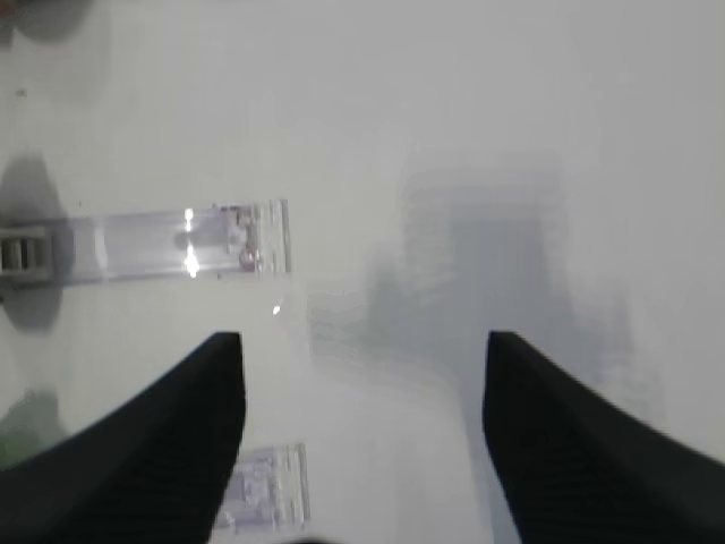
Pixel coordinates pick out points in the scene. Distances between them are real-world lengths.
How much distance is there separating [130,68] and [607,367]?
0.970ft

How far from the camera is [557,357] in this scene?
0.296m

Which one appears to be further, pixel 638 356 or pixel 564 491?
pixel 638 356

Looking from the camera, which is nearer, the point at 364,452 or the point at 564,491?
the point at 564,491

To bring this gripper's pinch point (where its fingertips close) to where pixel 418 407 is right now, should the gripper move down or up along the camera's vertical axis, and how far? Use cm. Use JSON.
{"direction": "down", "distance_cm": 5.5}

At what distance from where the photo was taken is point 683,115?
305 mm

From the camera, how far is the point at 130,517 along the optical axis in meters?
0.066

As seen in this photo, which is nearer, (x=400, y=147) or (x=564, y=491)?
(x=564, y=491)

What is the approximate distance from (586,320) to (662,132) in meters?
0.111

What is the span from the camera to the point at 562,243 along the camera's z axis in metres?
0.298

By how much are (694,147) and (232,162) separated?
0.819ft

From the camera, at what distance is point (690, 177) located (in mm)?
304

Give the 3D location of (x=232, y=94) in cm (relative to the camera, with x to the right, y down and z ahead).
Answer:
(-7.0, -8.4, 29.1)

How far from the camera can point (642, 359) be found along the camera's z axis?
29.9 cm

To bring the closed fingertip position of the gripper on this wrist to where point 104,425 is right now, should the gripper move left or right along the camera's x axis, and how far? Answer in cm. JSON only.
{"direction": "left", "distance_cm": 3.7}

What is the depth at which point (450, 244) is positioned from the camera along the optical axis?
295 millimetres

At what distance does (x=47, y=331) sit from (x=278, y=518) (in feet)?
0.496

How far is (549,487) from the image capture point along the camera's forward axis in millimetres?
87

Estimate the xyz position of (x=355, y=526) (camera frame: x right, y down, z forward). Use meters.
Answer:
(-0.005, 0.140, 0.287)

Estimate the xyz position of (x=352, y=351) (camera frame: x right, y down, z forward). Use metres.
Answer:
(-0.007, 0.051, 0.290)

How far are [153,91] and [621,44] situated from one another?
252 millimetres

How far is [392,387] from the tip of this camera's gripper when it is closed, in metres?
0.175

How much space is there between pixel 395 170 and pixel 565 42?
4.58 inches

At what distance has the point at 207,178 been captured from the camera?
0.289 m

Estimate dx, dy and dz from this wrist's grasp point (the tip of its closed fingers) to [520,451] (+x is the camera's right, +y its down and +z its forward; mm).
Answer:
(28, 10, -23)
